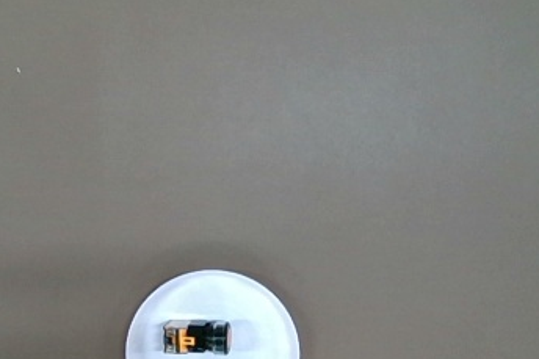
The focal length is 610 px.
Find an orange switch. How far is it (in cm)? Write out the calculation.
Location: (196, 340)
Edge pixels: (163, 337), (229, 337)
Size in pixels = 229 − 163 = 66 px
True size ≈ 6.8 cm
Distance from the camera = focal length × true size / size in pixels = 610 × 6.8 / 66 = 62.8 cm
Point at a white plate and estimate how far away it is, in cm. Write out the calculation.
Location: (265, 314)
Edge pixels: (126, 354), (300, 354)
Size in pixels = 300 − 126 = 174 px
True size ≈ 18.5 cm
Distance from the camera = focal length × true size / size in pixels = 610 × 18.5 / 174 = 64.9 cm
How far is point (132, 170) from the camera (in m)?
0.631
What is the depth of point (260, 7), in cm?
60.2
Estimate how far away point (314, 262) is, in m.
0.641
